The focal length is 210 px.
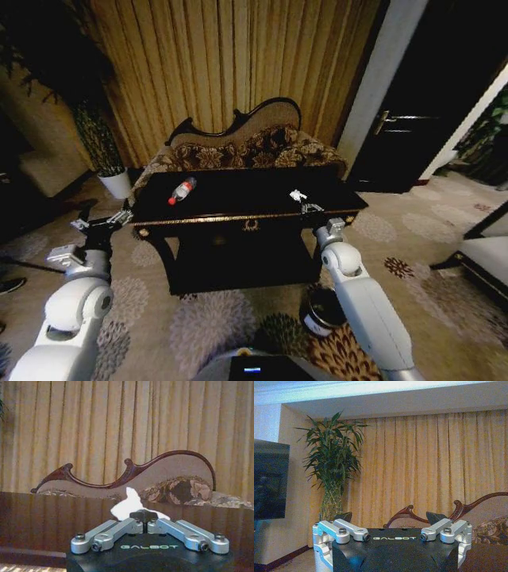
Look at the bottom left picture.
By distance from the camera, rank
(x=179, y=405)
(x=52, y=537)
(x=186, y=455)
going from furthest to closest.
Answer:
(x=179, y=405) > (x=186, y=455) > (x=52, y=537)

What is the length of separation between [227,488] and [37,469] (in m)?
2.301

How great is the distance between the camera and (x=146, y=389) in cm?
235.3

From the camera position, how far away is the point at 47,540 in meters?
0.382

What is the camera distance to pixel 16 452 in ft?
8.308

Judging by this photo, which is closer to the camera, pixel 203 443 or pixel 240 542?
pixel 240 542

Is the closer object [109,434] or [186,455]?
[186,455]

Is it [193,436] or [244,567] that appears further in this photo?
[193,436]

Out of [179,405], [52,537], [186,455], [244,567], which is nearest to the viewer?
[244,567]

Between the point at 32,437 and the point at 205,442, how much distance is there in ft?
6.813

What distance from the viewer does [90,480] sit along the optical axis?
250.2 centimetres

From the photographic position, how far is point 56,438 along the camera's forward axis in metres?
2.518

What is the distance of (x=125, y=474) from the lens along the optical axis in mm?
1961

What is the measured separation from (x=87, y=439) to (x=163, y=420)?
0.934 m

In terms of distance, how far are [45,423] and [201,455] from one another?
1.837 metres

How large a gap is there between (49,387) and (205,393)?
185.7 cm

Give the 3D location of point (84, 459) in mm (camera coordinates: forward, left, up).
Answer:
(2480, 499, 204)

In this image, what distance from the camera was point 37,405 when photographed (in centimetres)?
249.3

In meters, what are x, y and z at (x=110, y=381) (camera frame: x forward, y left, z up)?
(2.408, 0.190, 1.118)

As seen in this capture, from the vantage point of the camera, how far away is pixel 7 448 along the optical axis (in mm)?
2544

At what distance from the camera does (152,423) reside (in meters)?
2.423

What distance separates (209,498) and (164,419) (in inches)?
46.73

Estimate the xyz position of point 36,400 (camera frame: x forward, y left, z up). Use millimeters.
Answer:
(2489, 1093, 920)
